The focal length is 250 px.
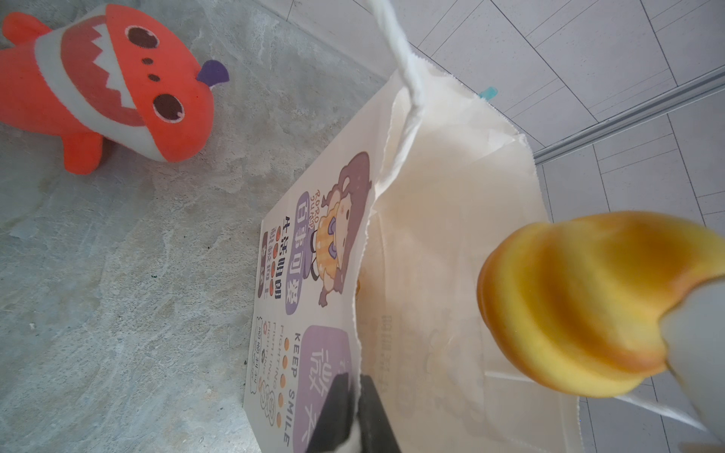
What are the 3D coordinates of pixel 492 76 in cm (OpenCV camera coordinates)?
(32.1, -34.2, 58.9)

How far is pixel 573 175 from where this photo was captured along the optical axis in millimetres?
768

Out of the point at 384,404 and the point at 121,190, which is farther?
the point at 121,190

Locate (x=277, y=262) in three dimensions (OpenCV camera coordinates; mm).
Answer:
(-69, 24, 227)

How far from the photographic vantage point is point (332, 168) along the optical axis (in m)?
0.145

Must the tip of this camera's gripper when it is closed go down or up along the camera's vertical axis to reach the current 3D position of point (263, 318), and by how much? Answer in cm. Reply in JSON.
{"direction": "down", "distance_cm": 2.7}

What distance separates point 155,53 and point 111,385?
28.4 centimetres

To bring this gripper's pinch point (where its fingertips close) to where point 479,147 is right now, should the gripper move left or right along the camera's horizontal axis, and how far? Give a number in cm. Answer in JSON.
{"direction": "right", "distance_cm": 10.2}

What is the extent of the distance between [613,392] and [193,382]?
33.1 centimetres

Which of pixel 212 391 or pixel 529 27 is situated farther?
pixel 529 27

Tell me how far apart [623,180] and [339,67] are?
0.784 metres

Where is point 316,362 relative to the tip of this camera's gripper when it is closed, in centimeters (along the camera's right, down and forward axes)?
(-1.7, 0.6, 2.5)

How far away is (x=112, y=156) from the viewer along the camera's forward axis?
0.266 metres

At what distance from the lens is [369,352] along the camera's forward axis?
0.929ft

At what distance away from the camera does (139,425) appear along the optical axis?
9.34 inches

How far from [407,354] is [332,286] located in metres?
0.174

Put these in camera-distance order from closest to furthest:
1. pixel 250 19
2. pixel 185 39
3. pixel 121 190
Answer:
pixel 121 190, pixel 185 39, pixel 250 19

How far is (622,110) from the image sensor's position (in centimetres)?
64.1

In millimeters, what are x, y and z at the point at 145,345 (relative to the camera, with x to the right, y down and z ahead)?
(-208, 104, 251)

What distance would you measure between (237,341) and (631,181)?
959mm

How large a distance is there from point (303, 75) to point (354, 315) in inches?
17.20

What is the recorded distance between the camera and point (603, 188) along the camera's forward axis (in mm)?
703

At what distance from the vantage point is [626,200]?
2.162 feet

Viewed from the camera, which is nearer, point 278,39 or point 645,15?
point 278,39

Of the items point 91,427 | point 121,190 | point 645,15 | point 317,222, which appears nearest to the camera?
point 317,222

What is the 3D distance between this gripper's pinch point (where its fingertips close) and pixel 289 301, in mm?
93

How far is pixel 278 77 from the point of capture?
0.396 meters
